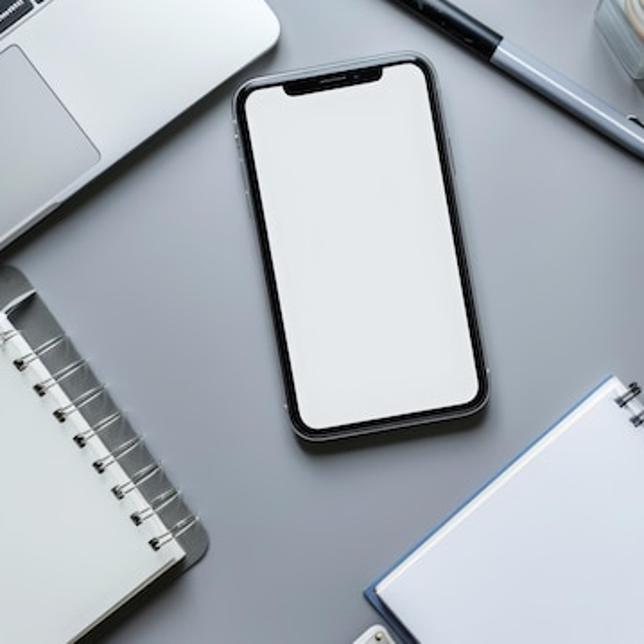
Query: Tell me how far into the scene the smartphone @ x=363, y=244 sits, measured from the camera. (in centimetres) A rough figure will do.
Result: 62
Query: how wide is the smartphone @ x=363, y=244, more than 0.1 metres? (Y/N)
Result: N
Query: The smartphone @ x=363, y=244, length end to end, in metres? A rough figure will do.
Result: 0.14
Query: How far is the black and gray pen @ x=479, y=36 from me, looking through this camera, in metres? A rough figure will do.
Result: 0.62
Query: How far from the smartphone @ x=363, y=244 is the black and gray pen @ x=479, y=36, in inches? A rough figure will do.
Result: 3
